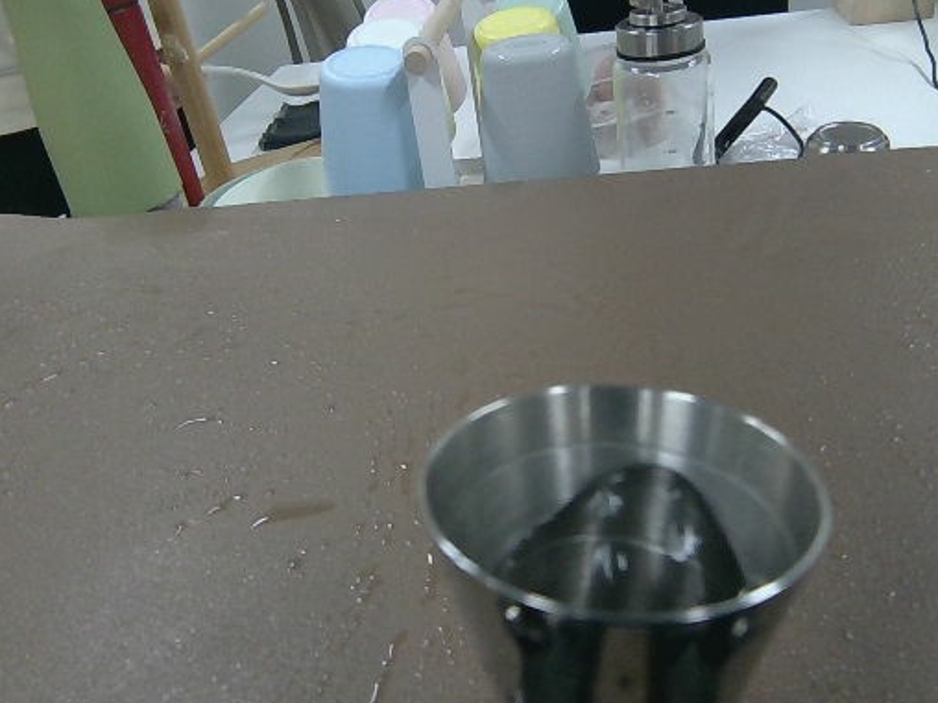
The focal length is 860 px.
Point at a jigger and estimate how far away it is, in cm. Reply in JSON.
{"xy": [628, 532], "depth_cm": 21.1}
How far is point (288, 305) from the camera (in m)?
0.389
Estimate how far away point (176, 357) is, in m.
0.362
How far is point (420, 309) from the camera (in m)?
0.373
